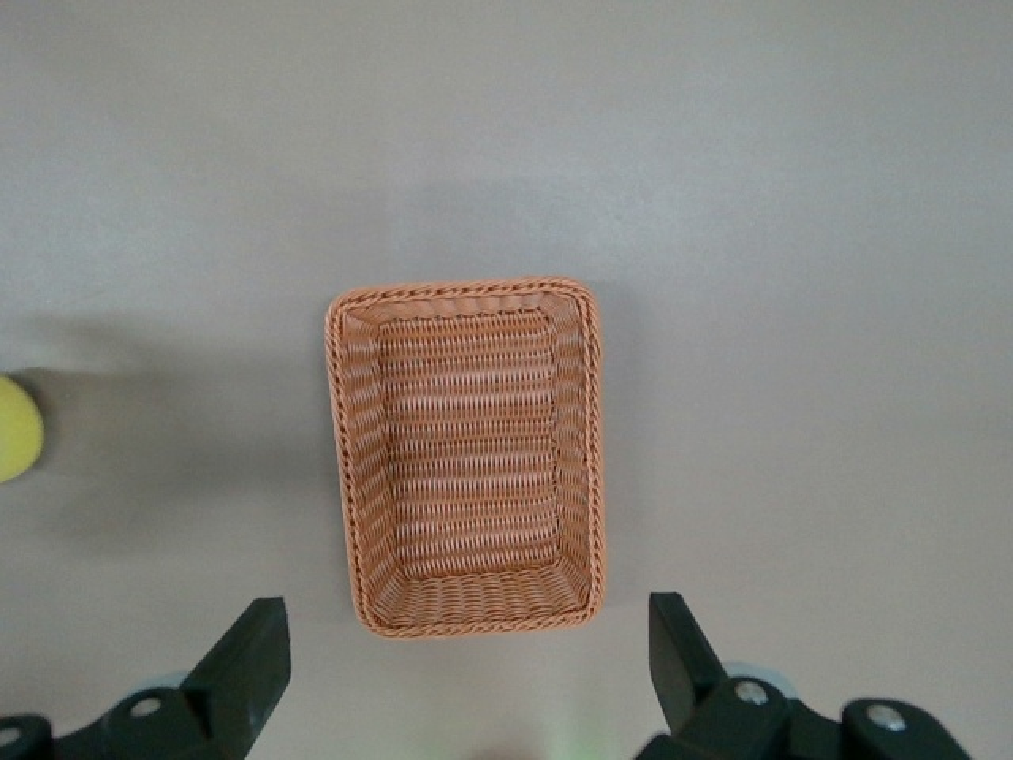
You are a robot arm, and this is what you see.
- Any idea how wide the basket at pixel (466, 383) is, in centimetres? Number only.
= 24.3
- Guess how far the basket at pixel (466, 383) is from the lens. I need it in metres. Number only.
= 0.611
